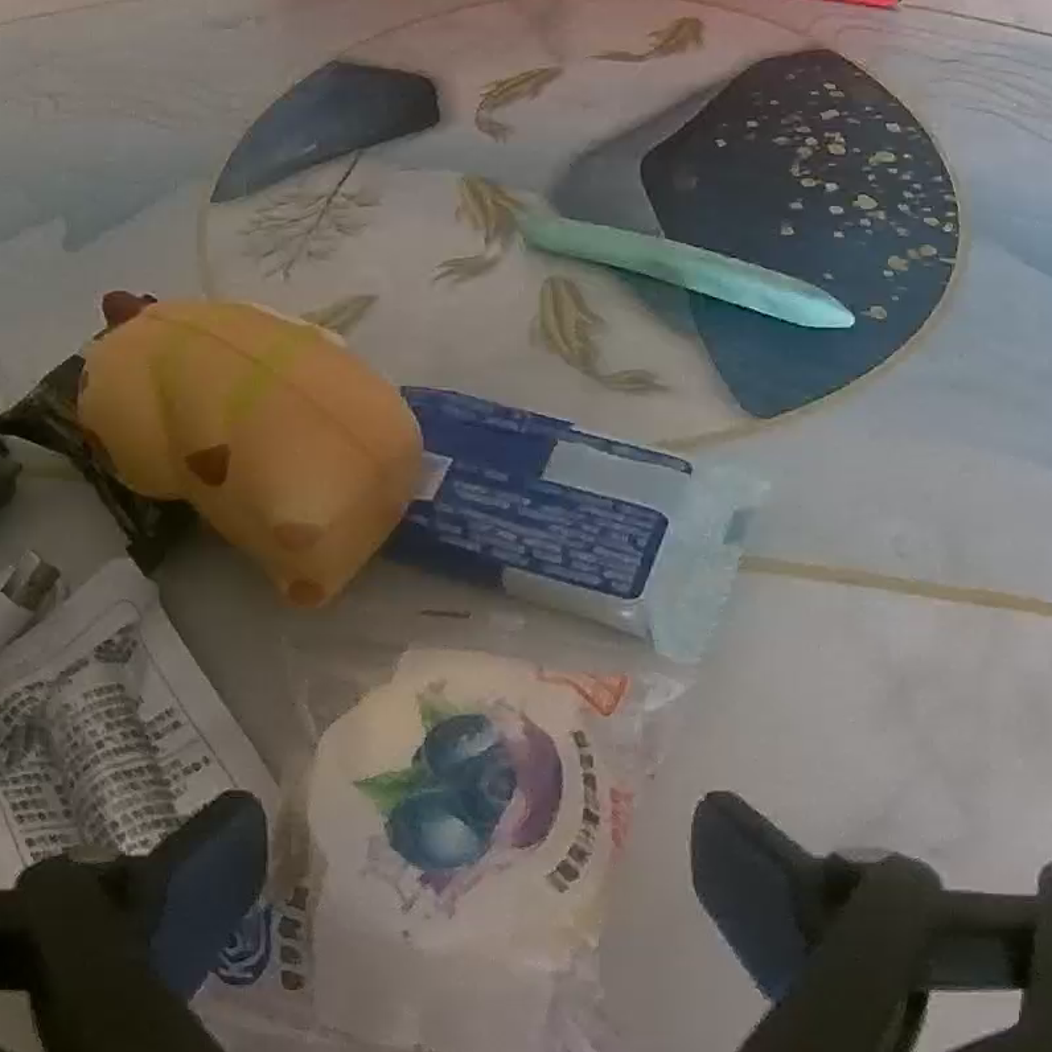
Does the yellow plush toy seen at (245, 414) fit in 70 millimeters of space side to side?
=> Yep
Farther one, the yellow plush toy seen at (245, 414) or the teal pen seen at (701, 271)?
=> The farther one is the teal pen.
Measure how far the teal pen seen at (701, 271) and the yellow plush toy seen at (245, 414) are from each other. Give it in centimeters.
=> Approximately 13.5 centimeters.
